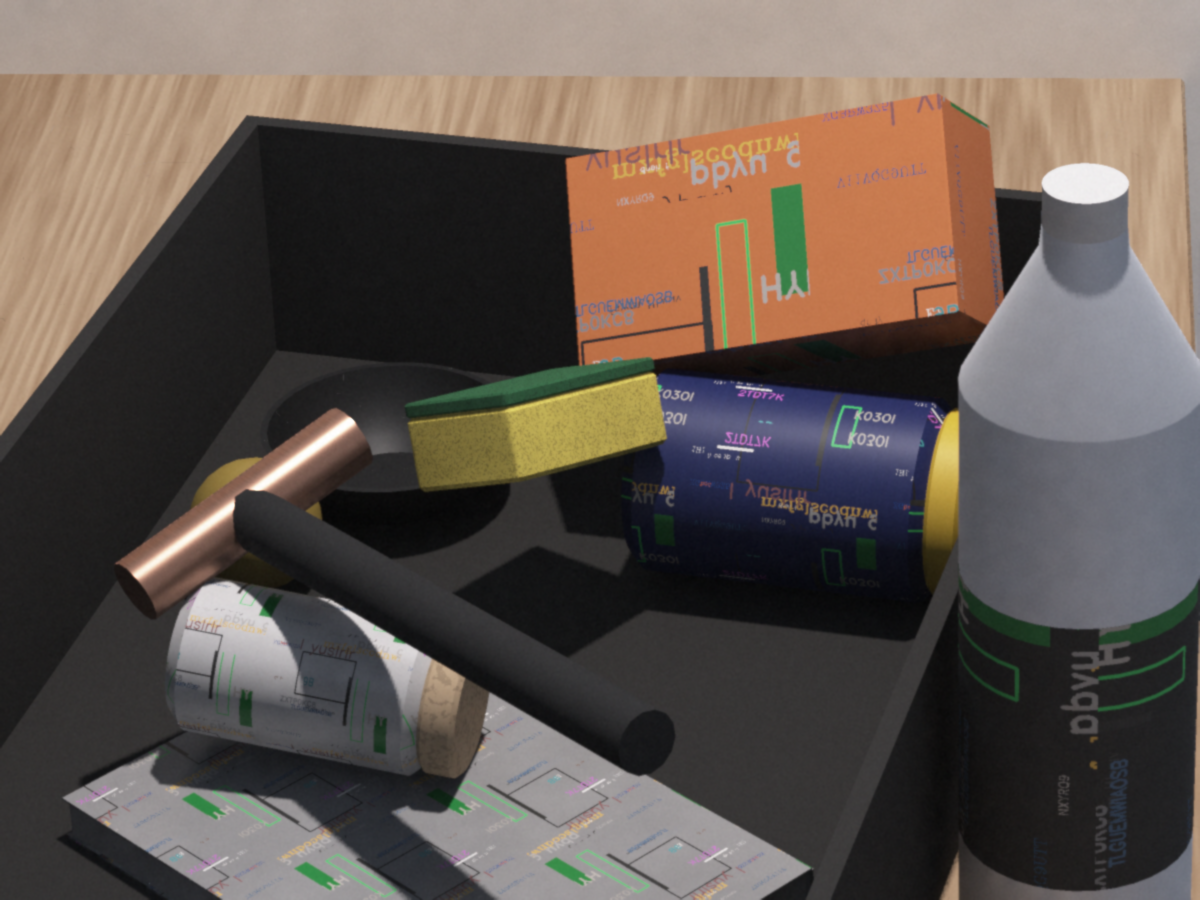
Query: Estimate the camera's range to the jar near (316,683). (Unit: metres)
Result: 1.83
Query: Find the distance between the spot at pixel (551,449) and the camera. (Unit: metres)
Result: 1.91
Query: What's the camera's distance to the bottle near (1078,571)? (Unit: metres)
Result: 1.68
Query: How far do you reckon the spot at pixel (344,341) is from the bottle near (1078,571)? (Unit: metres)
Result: 0.59
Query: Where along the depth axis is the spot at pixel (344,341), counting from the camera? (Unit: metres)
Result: 2.19
